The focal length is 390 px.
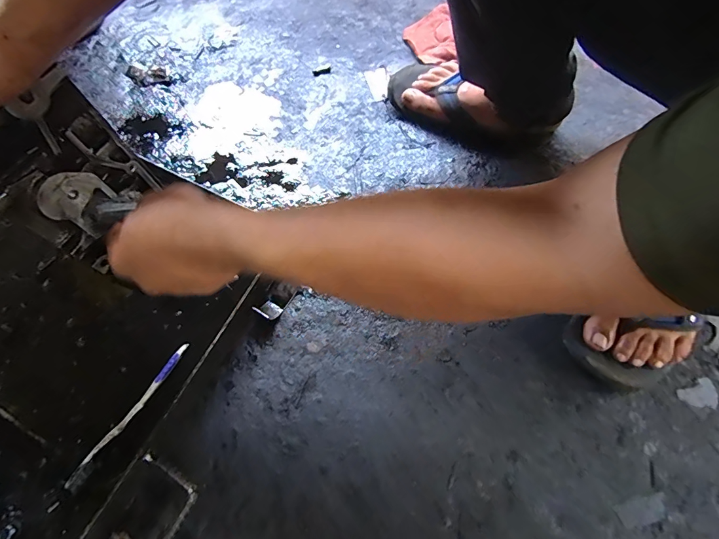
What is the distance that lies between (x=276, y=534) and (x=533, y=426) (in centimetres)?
30.1

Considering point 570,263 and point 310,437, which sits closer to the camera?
point 570,263

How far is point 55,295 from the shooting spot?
0.50 m

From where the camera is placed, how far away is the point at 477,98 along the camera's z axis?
1.798ft

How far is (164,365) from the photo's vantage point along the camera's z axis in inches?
18.14

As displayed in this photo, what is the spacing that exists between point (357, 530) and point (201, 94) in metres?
0.67

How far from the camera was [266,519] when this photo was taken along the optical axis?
16.50 inches

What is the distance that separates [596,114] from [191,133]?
2.157ft

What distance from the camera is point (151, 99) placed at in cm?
63.8

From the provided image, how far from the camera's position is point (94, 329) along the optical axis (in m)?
0.48

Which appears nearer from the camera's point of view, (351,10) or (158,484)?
(158,484)

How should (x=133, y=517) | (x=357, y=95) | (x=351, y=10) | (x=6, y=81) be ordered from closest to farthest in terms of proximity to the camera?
(x=6, y=81) → (x=133, y=517) → (x=357, y=95) → (x=351, y=10)

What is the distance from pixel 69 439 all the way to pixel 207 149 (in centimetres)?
42.4

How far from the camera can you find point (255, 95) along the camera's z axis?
0.64 m

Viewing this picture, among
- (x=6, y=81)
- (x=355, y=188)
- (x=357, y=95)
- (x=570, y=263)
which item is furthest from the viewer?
(x=357, y=95)

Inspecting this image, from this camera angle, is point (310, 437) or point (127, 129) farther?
point (127, 129)

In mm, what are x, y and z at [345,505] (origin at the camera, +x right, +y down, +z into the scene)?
(-16, 251, 427)

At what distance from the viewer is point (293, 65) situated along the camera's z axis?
664mm

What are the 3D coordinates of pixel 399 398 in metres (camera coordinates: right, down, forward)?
(0.046, 0.151, 0.467)

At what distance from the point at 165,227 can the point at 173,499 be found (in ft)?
1.09

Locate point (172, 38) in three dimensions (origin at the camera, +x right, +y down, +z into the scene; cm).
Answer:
(-34.9, -43.3, 68.3)

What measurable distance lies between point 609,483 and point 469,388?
16.4cm

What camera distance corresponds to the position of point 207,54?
2.210ft
